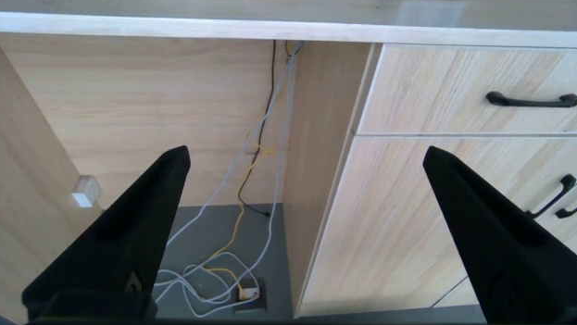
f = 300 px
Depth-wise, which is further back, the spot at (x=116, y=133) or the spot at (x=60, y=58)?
The spot at (x=116, y=133).

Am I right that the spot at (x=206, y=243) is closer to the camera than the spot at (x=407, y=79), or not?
No.

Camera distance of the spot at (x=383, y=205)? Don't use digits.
Fifty-four centimetres.

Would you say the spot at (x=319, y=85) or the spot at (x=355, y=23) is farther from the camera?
The spot at (x=319, y=85).

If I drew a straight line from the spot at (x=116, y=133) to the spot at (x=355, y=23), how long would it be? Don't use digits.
Ninety-one centimetres.

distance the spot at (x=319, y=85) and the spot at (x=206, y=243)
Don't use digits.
Eighty-three centimetres.

